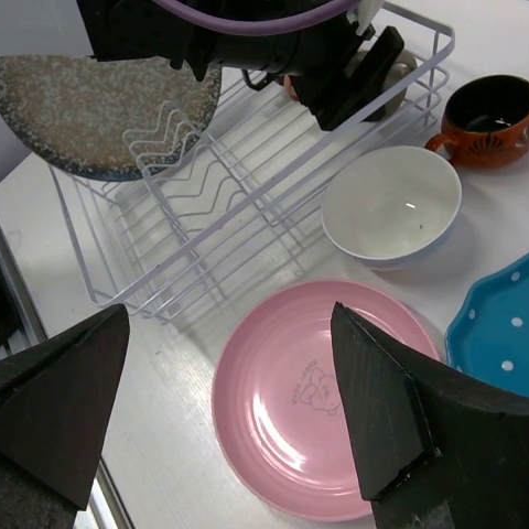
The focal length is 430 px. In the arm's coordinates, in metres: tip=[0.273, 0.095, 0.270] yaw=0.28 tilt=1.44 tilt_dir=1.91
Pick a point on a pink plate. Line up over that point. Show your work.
Pink plate: at (277, 410)
Spot straight below the gripper: (367, 438)
Gap right in the picture ≈ -0.075 m
Gap up in the picture ≈ 0.028 m
Picture right, in the arm's axes = (cos(yaw), sin(yaw)) = (cos(0.28), sin(0.28)) = (0.961, 0.276)
Picture up, in the arm's axes = (-sin(yaw), cos(yaw)) = (-0.276, 0.961)
Move = gap right × picture right + gap up × picture up = -0.075 × (0.961, 0.276) + 0.028 × (-0.276, 0.961) = (-0.080, 0.006) m
Goal = tip + move = (0.273, 0.095) + (-0.080, 0.006) = (0.193, 0.101) m
Length of the move = √((-0.080)² + 0.006²) = 0.080 m
Lined up before moving (within 0.02 m)? 0.080 ≥ 0.02, so no
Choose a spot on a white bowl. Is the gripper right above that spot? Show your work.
White bowl: at (390, 208)
Spot straight below the gripper: (367, 438)
Gap right in the picture ≈ 0.055 m
Gap up in the picture ≈ 0.203 m
Picture right, in the arm's axes = (cos(yaw), sin(yaw)) = (cos(0.28), sin(0.28)) = (0.961, 0.276)
Picture up, in the arm's axes = (-sin(yaw), cos(yaw)) = (-0.276, 0.961)
Move = gap right × picture right + gap up × picture up = 0.055 × (0.961, 0.276) + 0.203 × (-0.276, 0.961) = (-0.003, 0.210) m
Goal = tip + move = (0.273, 0.095) + (-0.003, 0.210) = (0.270, 0.305) m
Length of the move = √((-0.003)² + 0.210²) = 0.210 m
Lined up (within 0.02 m)? 0.210 ≥ 0.02, so no
